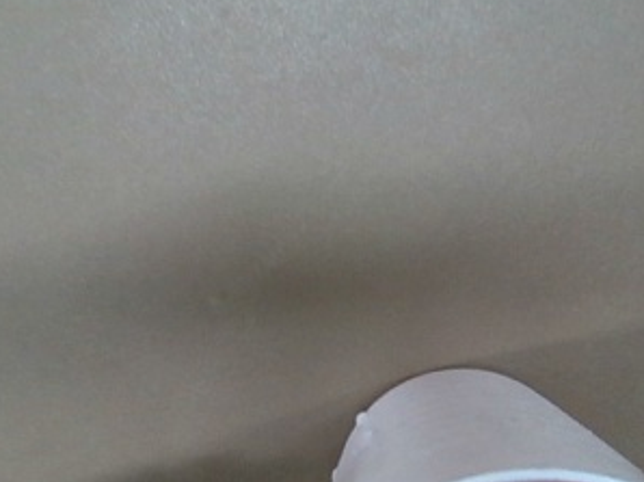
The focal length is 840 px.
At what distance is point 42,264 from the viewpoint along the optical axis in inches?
7.48

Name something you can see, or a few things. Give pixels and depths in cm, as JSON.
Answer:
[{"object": "cup", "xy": [478, 448], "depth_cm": 13.5}]

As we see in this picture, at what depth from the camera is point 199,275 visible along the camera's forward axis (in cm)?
19.0

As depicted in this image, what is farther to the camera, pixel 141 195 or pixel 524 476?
pixel 141 195

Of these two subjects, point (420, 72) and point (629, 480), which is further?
point (420, 72)

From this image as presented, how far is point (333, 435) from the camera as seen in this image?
196 mm

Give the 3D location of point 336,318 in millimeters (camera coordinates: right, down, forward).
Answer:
(3, 18, 192)

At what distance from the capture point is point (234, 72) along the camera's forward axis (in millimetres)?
184

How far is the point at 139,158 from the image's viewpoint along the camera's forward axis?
18.7 centimetres

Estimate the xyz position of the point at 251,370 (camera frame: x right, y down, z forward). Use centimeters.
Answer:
(-1.6, 3.0, 19.4)

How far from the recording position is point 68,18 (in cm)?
18.2

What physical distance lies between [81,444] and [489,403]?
9.7 centimetres

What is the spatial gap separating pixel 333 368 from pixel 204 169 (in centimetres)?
5.4

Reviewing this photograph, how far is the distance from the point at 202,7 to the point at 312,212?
0.051m

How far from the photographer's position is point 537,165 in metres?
0.187

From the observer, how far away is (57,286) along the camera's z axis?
7.51 inches

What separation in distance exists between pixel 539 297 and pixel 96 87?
0.360 ft
